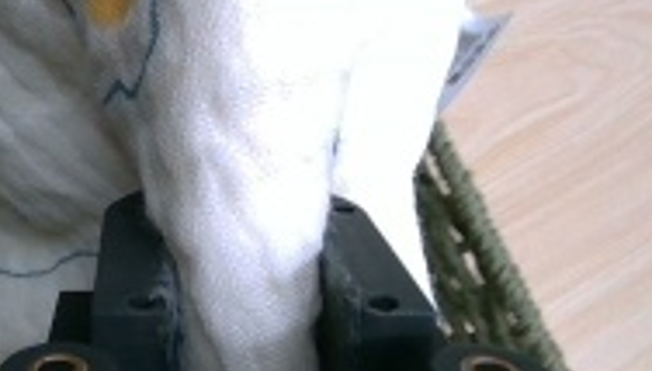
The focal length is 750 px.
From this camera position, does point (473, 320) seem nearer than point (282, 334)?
No

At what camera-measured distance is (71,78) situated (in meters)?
0.098

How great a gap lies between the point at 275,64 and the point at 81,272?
0.054m

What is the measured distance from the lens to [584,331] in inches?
14.86

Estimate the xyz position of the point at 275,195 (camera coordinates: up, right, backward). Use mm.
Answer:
(-1, -6, -85)

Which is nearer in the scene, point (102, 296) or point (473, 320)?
point (102, 296)

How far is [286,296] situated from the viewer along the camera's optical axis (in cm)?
8.6

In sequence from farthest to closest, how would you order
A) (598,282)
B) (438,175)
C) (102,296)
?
(598,282), (438,175), (102,296)

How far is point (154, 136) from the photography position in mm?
84

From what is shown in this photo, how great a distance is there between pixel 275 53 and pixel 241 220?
19 mm

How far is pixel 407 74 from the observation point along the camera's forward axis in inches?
4.38

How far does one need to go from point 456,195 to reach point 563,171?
0.702ft

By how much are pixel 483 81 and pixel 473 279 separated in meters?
0.201

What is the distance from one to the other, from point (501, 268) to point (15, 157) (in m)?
0.133

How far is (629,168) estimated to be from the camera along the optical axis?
426 mm

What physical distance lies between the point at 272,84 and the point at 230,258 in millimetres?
20

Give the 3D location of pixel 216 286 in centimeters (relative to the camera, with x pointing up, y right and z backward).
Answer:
(-1.1, -1.2, -8.3)

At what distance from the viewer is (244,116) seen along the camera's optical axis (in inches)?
3.24

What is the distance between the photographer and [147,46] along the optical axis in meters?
0.083

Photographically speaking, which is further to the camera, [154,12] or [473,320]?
[473,320]

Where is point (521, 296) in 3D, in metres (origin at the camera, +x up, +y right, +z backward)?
(-0.028, 0.047, -0.202)

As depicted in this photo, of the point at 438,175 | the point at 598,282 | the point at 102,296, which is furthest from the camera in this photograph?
the point at 598,282

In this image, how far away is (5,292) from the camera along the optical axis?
11.9cm
